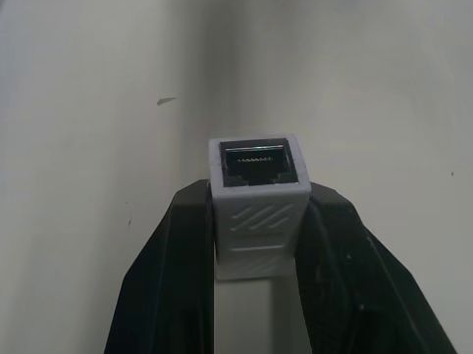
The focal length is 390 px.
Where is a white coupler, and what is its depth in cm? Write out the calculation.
Location: (260, 177)
Opposite edges: (214, 209), (307, 204)
Span in pixels = √((307 - 214)² + (209 - 204)²) = 93 px
Real span ≈ 2.0 cm
Depth = focal length · real span / span in pixels = 390 · 2.0 / 93 = 8.4 cm
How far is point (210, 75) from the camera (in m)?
0.15
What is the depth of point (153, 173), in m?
0.12
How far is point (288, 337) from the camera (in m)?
0.09
